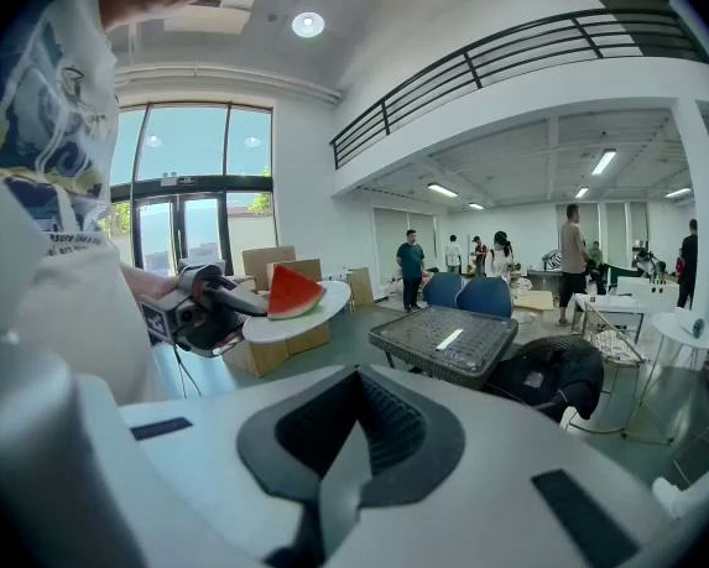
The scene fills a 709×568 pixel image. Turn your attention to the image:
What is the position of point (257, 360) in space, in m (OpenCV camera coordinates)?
(-0.966, 0.770, 1.693)

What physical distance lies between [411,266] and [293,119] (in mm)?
4176

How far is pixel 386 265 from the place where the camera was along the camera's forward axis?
5322 mm

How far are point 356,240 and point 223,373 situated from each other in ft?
12.467

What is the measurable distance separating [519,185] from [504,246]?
3.107m

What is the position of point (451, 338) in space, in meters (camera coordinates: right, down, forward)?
(0.481, 0.276, 0.854)

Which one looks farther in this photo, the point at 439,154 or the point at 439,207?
the point at 439,207

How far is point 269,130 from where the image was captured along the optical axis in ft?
10.375

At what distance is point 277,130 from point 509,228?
743.4 cm

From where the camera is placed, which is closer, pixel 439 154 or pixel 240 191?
pixel 439 154

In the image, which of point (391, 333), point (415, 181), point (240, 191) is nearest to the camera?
point (391, 333)

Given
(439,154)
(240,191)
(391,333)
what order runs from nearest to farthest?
(391,333), (439,154), (240,191)

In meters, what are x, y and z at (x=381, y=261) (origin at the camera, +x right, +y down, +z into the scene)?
(0.763, -0.627, 5.175)

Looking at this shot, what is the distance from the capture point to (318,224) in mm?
3912

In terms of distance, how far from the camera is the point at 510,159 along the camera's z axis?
236.0 cm

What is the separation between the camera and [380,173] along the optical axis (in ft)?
9.603

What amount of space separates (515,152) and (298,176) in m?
4.156

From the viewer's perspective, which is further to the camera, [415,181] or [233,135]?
[415,181]

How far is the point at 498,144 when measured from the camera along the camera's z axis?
2.029 meters

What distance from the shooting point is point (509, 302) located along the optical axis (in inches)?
43.36

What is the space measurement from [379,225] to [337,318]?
2.935m

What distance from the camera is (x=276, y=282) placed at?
234 mm

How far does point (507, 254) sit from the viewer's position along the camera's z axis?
2.307m
